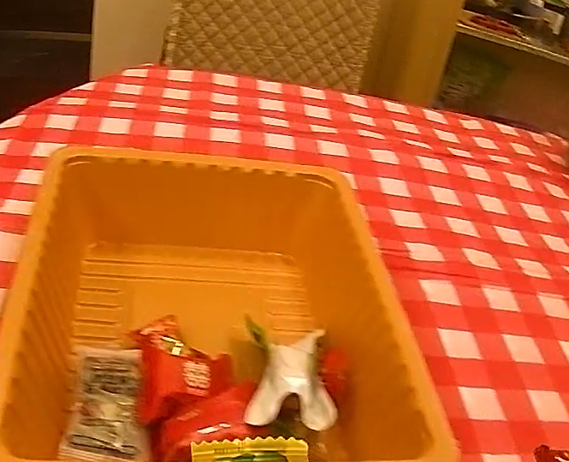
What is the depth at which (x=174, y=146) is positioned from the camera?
1.997 ft

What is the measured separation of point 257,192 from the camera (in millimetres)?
469

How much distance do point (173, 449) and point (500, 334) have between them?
0.279m

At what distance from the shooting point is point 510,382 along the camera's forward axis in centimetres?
42.2

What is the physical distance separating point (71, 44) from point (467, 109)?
2.161 m

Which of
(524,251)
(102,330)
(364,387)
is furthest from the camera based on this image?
(524,251)

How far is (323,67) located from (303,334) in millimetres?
1053

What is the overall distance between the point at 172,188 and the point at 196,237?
4.2cm

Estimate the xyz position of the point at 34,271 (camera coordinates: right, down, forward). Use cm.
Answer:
(-13.4, 1.9, 32.6)

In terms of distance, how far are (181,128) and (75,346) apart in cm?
32.6

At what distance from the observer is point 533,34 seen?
4.212ft

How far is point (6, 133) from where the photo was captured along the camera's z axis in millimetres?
583

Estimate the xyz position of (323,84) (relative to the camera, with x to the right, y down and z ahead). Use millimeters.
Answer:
(88, -328, 1396)

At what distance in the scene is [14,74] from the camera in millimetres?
2642

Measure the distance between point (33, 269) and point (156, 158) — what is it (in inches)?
5.79

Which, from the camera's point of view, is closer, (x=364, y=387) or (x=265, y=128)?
(x=364, y=387)

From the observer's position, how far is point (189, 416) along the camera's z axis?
309 millimetres

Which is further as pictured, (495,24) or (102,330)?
(495,24)

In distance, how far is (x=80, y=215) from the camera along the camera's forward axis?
44.2 cm

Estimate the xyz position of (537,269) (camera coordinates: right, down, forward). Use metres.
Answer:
(0.233, 0.029, 0.556)

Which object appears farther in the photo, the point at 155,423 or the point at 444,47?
the point at 444,47

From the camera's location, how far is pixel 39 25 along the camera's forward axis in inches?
119.79

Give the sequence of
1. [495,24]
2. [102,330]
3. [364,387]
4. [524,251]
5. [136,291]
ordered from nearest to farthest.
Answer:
1. [364,387]
2. [102,330]
3. [136,291]
4. [524,251]
5. [495,24]
